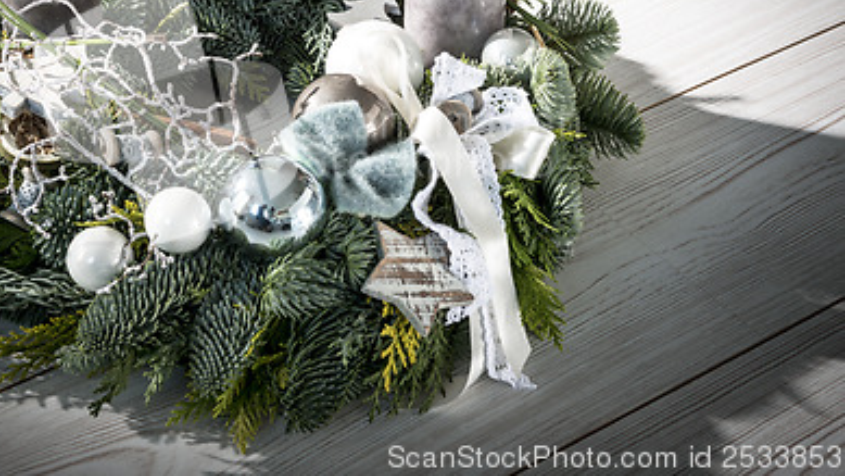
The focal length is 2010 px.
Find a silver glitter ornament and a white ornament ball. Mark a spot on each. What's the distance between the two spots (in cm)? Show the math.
Silver glitter ornament: pixel (270, 201), depth ≈ 109.5 cm
White ornament ball: pixel (376, 55), depth ≈ 117.7 cm
Offset in the image plane ≈ 10.2 cm
Depth offset = 117.7 - 109.5 = 8.2 cm
Total distance = √(offset in the image plane² + depth offset²) = √(10.2² + 8.2²) = 13.1 cm
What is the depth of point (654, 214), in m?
1.237
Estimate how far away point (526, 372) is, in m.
1.137
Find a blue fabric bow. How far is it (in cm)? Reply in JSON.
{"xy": [350, 161], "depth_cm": 112.1}
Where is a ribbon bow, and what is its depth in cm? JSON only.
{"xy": [483, 207], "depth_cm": 110.6}
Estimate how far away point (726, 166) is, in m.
1.276
